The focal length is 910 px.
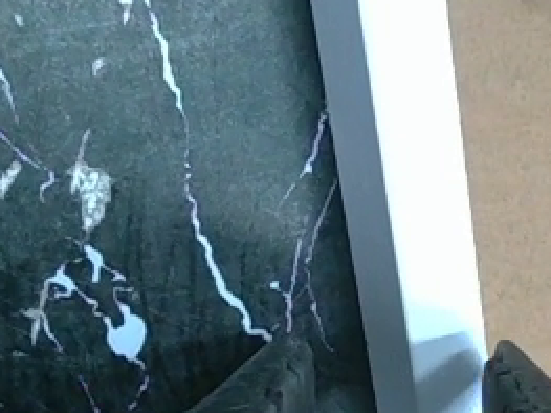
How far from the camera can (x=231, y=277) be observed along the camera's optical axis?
0.144 metres

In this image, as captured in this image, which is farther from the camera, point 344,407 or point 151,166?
point 344,407

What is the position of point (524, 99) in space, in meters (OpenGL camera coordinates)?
(0.043, 0.018, -0.152)

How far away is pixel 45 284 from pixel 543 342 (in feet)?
0.292

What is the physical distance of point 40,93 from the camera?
12.7 cm

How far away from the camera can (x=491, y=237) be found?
0.505 ft

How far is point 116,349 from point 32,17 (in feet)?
0.158

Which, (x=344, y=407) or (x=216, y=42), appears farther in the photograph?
(x=344, y=407)

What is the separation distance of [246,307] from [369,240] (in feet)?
0.074

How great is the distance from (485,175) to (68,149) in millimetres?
67

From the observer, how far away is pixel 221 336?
0.475 feet

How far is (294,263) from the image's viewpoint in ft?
0.486

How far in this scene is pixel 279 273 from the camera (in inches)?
5.81

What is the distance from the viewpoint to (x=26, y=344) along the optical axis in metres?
0.132

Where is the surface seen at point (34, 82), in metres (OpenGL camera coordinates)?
(-0.031, 0.016, -0.127)

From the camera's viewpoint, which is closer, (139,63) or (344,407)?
(139,63)

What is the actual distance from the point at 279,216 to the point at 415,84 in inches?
1.18

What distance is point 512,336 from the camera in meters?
0.160

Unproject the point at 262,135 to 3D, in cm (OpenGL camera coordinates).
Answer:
(-0.1, 1.1, -14.2)

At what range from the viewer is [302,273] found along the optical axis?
149 mm
